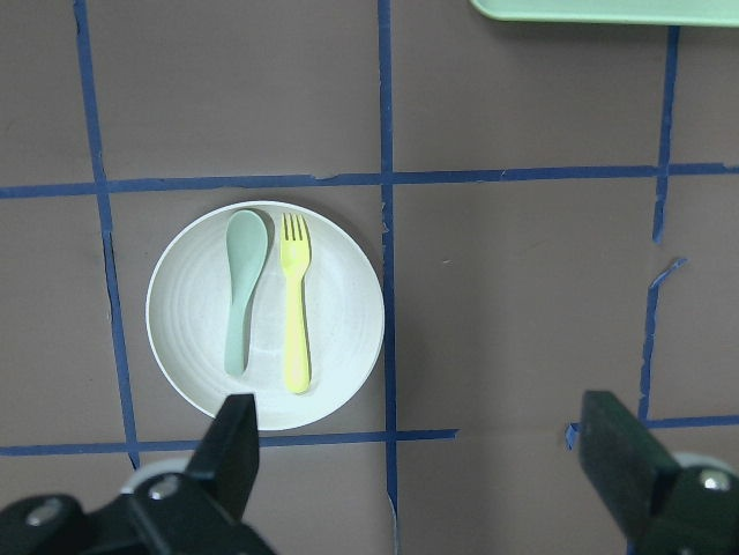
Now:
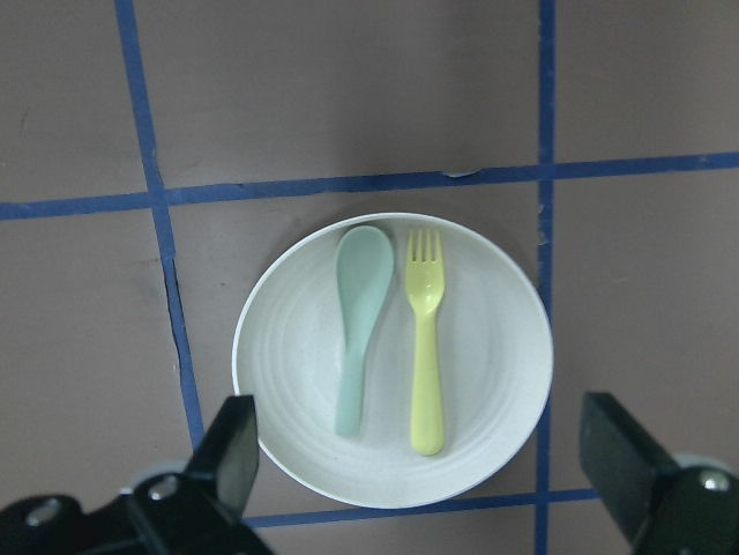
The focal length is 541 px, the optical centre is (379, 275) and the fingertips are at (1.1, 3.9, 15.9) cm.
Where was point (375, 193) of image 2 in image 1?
[261, 189]
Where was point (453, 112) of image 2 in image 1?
[318, 132]
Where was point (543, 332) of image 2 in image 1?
[379, 299]
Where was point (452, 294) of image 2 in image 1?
[316, 266]
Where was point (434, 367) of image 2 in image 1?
[300, 322]
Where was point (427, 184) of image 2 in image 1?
[300, 184]
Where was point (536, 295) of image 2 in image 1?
[373, 270]
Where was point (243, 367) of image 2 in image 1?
[155, 314]
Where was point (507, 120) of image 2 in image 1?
[358, 140]
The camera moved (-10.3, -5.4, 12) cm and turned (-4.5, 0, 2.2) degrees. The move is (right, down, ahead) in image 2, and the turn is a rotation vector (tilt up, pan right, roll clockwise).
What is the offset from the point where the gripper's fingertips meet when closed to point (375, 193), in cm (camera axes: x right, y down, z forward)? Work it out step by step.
Same point in image 1: (261, 189)
Lens distortion: small
Without the rotation = (261, 189) rotated by (4.5, 0, -2.2) degrees = (255, 150)
Parallax in x = 255 - 375 = -120 px
Pixels from centre = 255 - 379 = -124 px
Depth = (focal length × move right - pixels from centre × move ahead) / parallax = (541 × (-10.3) - (-124) × 12) / (-120) = (-5572.3 - (-1488)) / (-120) = -4084.3 / (-120) = 34.0 cm
Right of the camera = (x - centre x) × depth / focal length = (375 - 379) × 34.0 / 541 = -0.3 cm
Down from the camera = (y - centre y) × depth / focal length = (193 - 275) × 34.0 / 541 = -5.2 cm
From the fingertips = (right, down, depth) - fingertips = (-0.3, -5.2, 34.0) - (1.1, 3.9, 15.9) = (-1.4, -9.1, 18.1) cm
Between the fingers? no
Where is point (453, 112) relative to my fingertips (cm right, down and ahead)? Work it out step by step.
Same point in image 1: (318, 132)
Lens distortion: small
Without the rotation = (318, 132) rotated by (4.5, 0, -2.2) degrees = (310, 88)
Parallax in x = 310 - 453 = -143 px
Pixels from centre = 310 - 379 = -69 px
Depth = (focal length × move right - pixels from centre × move ahead) / parallax = (541 × (-10.3) - (-69) × 12) / (-143) = (-5572.3 - (-828)) / (-143) = -4744.3 / (-143) = 33.2 cm
Right of the camera = (x - centre x) × depth / focal length = (453 - 379) × 33.2 / 541 = 4.5 cm
Down from the camera = (y - centre y) × depth / focal length = (112 - 275) × 33.2 / 541 = -10.0 cm
From the fingertips = (right, down, depth) - fingertips = (4.5, -10.0, 33.2) - (1.1, 3.9, 15.9) = (3.4, -13.9, 17.3) cm
Between the fingers? no
